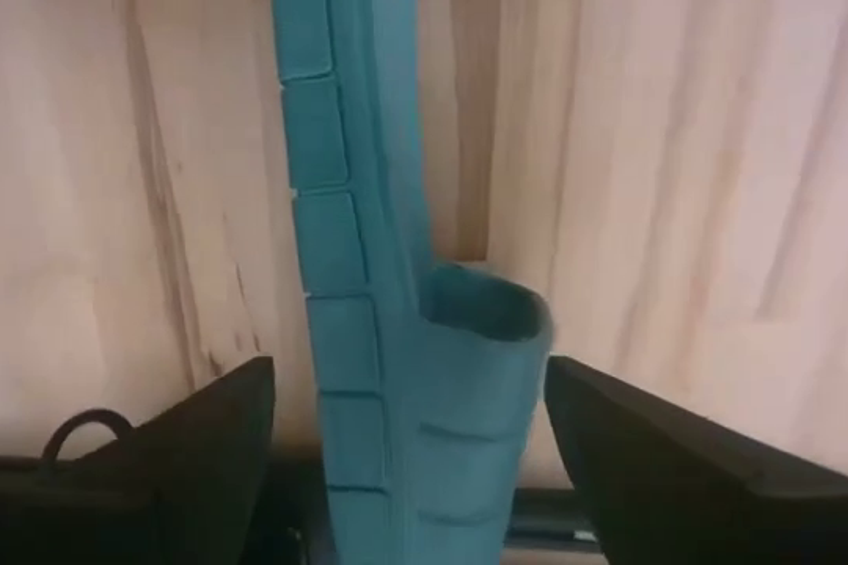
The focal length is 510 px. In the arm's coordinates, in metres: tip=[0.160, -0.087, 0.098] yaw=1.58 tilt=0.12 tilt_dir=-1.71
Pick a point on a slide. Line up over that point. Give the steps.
Slide: pixel (390, 314)
Going straight down, the gripper lands at: (422, 328)
Error right in the image ≈ -0.009 m
Error up in the image ≈ 0.003 m
Image right, in the arm's axes = (cos(yaw), sin(yaw)) = (cos(1.58), sin(1.58)) = (-0.009, 1.000)
Image up, in the arm's axes = (-sin(yaw), cos(yaw)) = (-1.000, -0.009)
Move = error right × image right + error up × image up = -0.009 × (-0.009, 1.000) + 0.003 × (-1.000, -0.009) = (-0.003, -0.009) m
New position = tip + move = (0.160, -0.087) + (-0.003, -0.009) = (0.157, -0.096) m
Length of the move = √((-0.003)² + (-0.009)²) = 0.009 m
Already lined up (within 0.02 m)? 0.009 < 0.02, so yes
